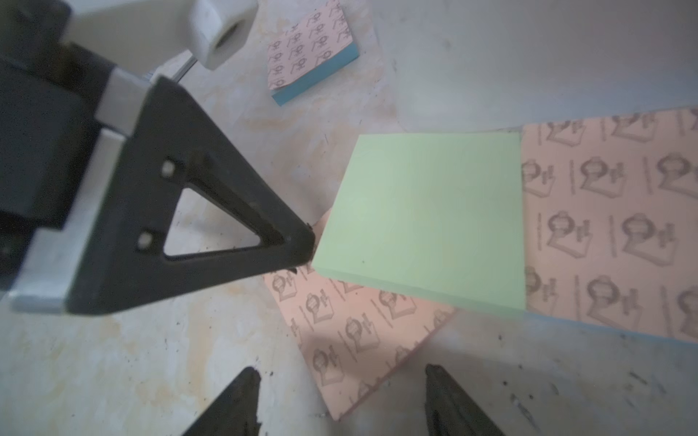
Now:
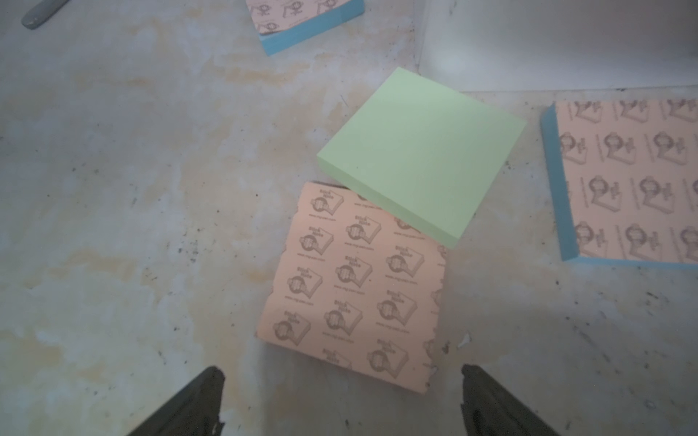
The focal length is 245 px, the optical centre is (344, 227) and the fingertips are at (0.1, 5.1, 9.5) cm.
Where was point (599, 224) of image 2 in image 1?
[552, 272]
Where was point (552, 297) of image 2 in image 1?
[490, 354]
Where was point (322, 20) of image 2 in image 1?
[320, 70]
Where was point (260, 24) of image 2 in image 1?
[272, 82]
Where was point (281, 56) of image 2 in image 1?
[289, 104]
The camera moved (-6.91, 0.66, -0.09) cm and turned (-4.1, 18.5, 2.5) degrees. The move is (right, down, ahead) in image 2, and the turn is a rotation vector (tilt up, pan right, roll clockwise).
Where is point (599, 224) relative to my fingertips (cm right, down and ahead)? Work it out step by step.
Same point in image 1: (552, 272)
Lens distortion: small
Corrected for the turn = (552, 272) rotated by (4.1, -18.5, -2.5) degrees = (442, 242)
Parallax in x = 442 - 599 = -157 px
Pixels from centre = 442 - 344 = 98 px
Depth = (focal length * move right - pixels from centre * move ahead) / parallax = (245 * (-6.91) - 98 * (-0.09)) / (-157) = (-1692.95 - (-8.82)) / (-157) = -1684.13 / (-157) = 10.7 cm
Right of the camera = (x - centre x) * depth / focal length = (599 - 344) * 10.7 / 245 = 11.1 cm
Down from the camera = (y - centre y) * depth / focal length = (224 - 227) * 10.7 / 245 = -0.1 cm
Offset = (right, down, depth) - fingertips = (11.1, -0.1, 10.7) - (0.1, 5.1, 9.5) = (11.0, -5.2, 1.2) cm
Between the fingers? no
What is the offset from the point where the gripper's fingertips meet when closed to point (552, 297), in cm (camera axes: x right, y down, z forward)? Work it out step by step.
Same point in image 1: (490, 354)
Lens distortion: small
Corrected for the turn = (490, 354) rotated by (4.1, -18.5, -2.5) degrees = (399, 315)
Parallax in x = 399 - 552 = -153 px
Pixels from centre = 399 - 344 = 55 px
Depth = (focal length * move right - pixels from centre * move ahead) / parallax = (245 * (-6.91) - 55 * (-0.09)) / (-153) = (-1692.95 - (-4.95)) / (-153) = -1688 / (-153) = 11.0 cm
Right of the camera ~ 9.4 cm
Down from the camera ~ 2.9 cm
Offset = (right, down, depth) - fingertips = (9.4, 2.9, 11.0) - (0.1, 5.1, 9.5) = (9.3, -2.2, 1.5) cm
Between the fingers? no
